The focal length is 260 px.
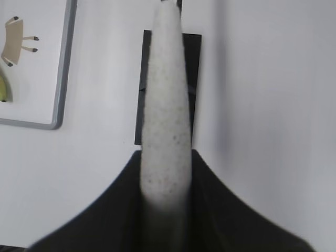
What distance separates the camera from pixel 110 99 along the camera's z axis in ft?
1.175

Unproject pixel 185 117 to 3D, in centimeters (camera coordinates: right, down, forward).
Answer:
(0.6, 0.1, 9.3)

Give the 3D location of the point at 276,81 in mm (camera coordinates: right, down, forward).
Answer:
(146, -48, 354)

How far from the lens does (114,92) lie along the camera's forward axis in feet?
1.173

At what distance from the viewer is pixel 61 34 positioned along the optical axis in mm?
348

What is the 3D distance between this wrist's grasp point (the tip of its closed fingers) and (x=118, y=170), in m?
0.256

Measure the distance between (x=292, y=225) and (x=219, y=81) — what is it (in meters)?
0.226

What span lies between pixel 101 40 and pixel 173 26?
284 mm

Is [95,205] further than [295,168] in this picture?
No

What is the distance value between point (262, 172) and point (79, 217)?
332 millimetres

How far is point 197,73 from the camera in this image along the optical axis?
1.153 feet

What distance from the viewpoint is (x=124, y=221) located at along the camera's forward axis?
6.7cm

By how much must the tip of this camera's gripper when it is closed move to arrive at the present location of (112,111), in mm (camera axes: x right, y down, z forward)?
(-77, -32, 238)

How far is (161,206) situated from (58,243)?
0.035 meters

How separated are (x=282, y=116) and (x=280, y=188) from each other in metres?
0.100

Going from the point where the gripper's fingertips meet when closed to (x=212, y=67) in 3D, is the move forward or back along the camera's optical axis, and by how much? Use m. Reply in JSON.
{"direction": "forward", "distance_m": 0.234}

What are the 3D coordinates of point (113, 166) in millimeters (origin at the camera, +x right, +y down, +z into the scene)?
(-78, 71, 362)

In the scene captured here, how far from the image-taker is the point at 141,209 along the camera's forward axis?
0.090m

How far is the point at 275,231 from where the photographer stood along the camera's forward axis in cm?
6.2

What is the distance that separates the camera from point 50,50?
13.76 inches

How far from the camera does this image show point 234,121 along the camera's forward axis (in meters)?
0.357

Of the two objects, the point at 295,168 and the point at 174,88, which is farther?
the point at 295,168

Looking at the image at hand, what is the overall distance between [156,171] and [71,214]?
1.089 ft

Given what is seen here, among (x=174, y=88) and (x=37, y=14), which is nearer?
(x=174, y=88)

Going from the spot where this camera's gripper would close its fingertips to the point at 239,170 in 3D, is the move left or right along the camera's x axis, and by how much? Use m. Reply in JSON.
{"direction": "right", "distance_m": 0.100}
